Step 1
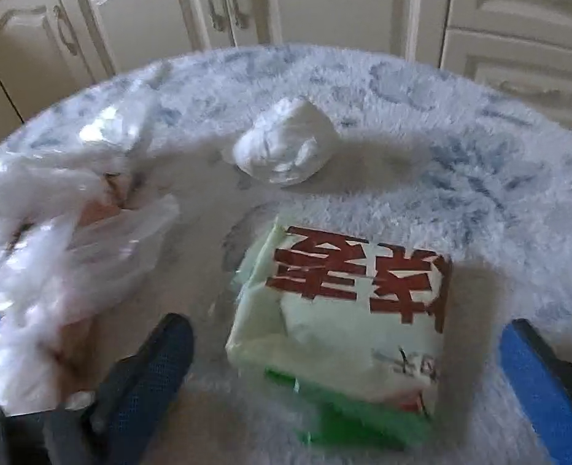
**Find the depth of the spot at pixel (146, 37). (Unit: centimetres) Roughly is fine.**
77 cm.

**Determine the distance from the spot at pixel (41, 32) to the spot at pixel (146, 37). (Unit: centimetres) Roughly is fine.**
33 cm.

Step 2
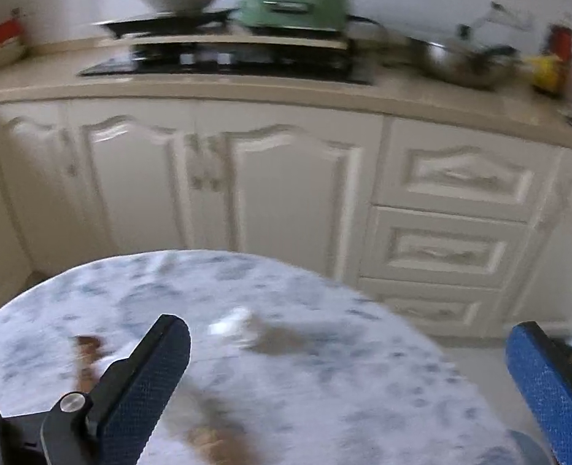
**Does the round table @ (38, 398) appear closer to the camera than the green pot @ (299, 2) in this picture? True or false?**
True.

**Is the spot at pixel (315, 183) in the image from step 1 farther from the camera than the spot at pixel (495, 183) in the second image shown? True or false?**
False.

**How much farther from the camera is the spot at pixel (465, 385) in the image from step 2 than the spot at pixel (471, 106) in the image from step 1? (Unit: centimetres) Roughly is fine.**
8 cm.

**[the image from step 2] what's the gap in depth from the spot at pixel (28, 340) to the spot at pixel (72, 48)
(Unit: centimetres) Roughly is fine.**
93 cm.

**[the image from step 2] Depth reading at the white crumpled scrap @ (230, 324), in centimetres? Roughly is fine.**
37 cm.

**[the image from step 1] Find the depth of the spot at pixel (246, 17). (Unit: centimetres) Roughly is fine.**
70 cm.

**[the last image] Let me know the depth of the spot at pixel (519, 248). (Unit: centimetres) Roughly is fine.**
100 cm.

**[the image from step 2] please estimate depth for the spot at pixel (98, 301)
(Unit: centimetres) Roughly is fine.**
39 cm.

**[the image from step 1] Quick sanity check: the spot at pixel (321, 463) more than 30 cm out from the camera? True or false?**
False.

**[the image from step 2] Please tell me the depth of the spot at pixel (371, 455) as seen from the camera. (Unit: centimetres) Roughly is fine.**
26 cm.

